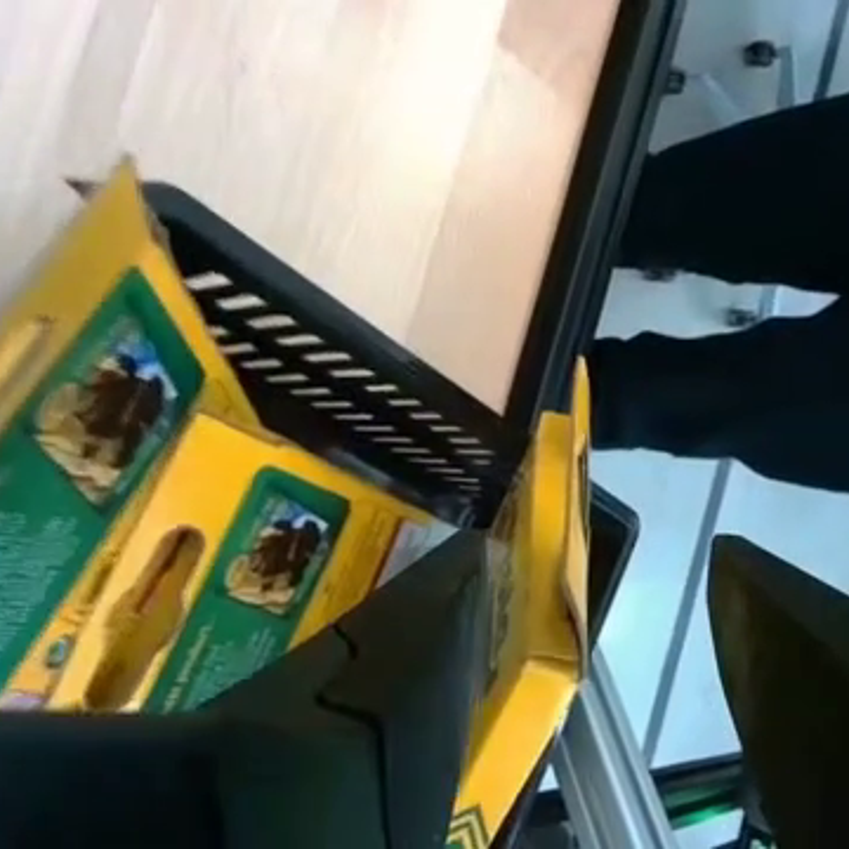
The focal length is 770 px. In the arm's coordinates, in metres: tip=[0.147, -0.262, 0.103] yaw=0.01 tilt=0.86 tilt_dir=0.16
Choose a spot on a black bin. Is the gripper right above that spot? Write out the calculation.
Black bin: pixel (352, 376)
Spot straight below the gripper: (314, 476)
Error right in the image ≈ 0.012 m
Error up in the image ≈ 0.019 m
Image right, in the arm's axes = (cos(yaw), sin(yaw)) = (cos(0.01), sin(0.01)) = (1.000, 0.010)
Image up, in the arm's axes = (-sin(yaw), cos(yaw)) = (-0.010, 1.000)
Move = error right × image right + error up × image up = 0.012 × (1.000, 0.010) + 0.019 × (-0.010, 1.000) = (0.012, 0.019) m
Goal = tip + move = (0.147, -0.262) + (0.012, 0.019) = (0.159, -0.243) m
Length of the move = √(0.012² + 0.019²) = 0.022 m
Lined up (within 0.02 m)? 0.022 ≥ 0.02, so no
